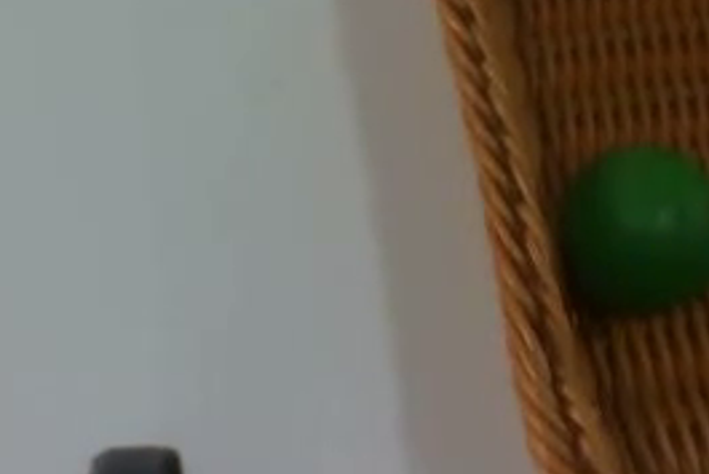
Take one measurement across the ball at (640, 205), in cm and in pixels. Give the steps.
Physical span ≈ 4.4 cm
Opposite edges: (629, 149), (661, 309)
Span in pixels = √((661 - 629)² + (309 - 149)²) = 163 px
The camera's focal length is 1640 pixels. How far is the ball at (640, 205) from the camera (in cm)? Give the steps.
Distance = focal length · physical span / span in pixels = 1640 · 4.4 / 163 = 44.3 cm
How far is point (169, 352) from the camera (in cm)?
46.6
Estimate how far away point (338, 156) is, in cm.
50.9
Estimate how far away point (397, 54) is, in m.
0.536
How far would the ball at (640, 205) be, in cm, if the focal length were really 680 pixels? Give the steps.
Distance = focal length · physical span / span in pixels = 680 · 4.4 / 163 = 18.4 cm
